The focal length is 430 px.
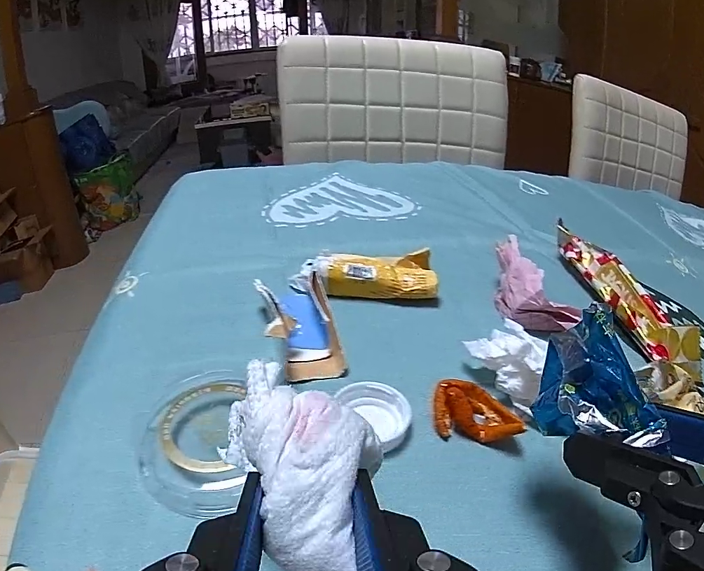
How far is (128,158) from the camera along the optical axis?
2388 millimetres

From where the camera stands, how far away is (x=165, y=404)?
218 millimetres

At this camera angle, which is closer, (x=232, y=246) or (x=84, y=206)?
(x=232, y=246)

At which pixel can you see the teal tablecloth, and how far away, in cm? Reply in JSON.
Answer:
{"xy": [447, 214], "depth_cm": 46.0}

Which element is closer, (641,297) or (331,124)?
(641,297)

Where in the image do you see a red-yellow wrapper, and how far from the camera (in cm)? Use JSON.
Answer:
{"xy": [623, 298], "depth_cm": 30.5}

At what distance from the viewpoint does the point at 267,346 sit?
0.263 m

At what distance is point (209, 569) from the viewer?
0.066m

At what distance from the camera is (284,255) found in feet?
1.198

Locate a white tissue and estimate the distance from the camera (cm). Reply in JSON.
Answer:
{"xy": [514, 361], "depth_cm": 22.0}

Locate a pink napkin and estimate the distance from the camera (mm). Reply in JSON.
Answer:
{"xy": [525, 287], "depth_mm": 277}

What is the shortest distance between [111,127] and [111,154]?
23.2 cm

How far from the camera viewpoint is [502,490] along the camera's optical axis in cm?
18.0

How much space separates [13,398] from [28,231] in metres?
0.989

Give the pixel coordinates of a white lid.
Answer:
[377,413]

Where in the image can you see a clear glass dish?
(187, 438)

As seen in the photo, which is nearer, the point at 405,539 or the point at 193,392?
the point at 405,539

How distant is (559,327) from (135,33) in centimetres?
620.9

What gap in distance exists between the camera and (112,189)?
2.264 meters

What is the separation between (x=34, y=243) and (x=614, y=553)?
232.9 centimetres

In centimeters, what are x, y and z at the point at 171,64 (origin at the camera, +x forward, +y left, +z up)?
(491.5, 226.5, 312.6)

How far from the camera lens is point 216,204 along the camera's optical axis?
47.4 centimetres

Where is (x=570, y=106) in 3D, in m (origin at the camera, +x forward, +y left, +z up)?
(1.950, -1.161, 1.004)
